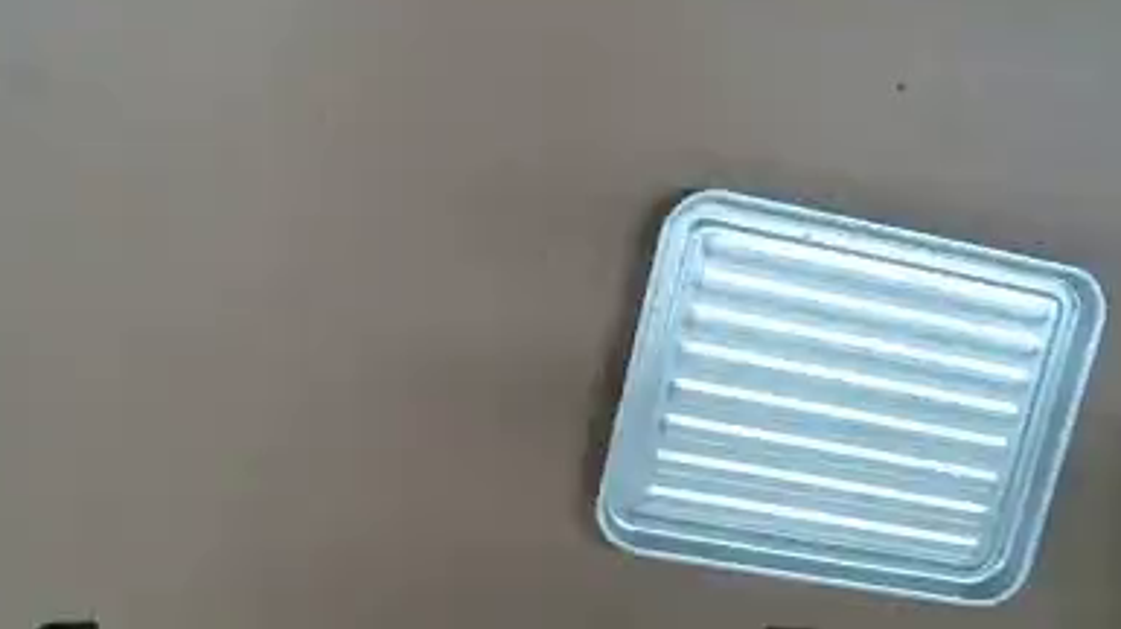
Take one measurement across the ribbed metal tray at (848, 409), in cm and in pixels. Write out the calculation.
Physical span ≈ 19.7 cm
Edge pixels: (813, 576), (890, 229)
Span in pixels = √((890 − 813)² + (576 − 229)²) = 355 px
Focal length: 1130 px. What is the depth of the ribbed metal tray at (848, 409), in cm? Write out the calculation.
Distance from the camera = focal length × physical span / span in pixels = 1130 × 19.7 / 355 = 62.7 cm
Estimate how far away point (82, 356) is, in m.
0.562
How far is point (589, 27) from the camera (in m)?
0.565
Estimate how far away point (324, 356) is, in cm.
57.8
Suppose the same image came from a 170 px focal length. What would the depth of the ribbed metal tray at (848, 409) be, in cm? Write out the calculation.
Distance from the camera = focal length × physical span / span in pixels = 170 × 19.7 / 355 = 9.4 cm
